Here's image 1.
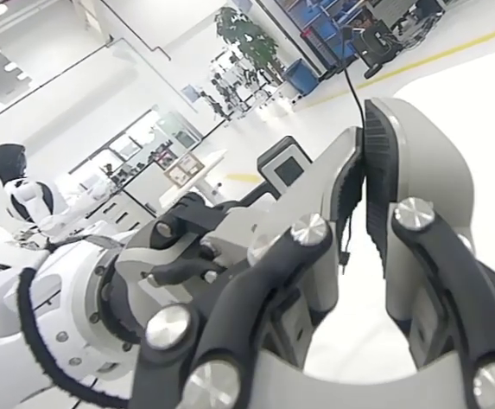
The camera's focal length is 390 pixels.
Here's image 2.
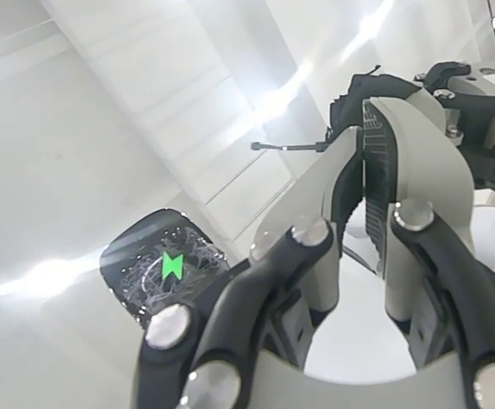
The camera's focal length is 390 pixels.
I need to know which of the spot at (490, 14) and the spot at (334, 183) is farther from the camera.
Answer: the spot at (490, 14)
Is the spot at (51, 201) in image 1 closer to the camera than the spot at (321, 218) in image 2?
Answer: nope
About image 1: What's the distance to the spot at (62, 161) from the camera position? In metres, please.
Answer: roughly 7.12 m
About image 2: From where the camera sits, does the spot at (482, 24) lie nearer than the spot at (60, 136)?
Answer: nope
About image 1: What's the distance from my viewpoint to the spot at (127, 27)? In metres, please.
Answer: roughly 6.70 m
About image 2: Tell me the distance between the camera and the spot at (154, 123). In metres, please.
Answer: roughly 2.96 m
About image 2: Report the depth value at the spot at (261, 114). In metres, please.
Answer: roughly 3.46 m
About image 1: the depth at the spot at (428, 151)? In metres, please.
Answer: roughly 0.09 m
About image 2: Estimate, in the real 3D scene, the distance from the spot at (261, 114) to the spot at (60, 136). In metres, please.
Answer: roughly 1.43 m
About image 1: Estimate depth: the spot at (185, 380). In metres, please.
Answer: roughly 0.08 m
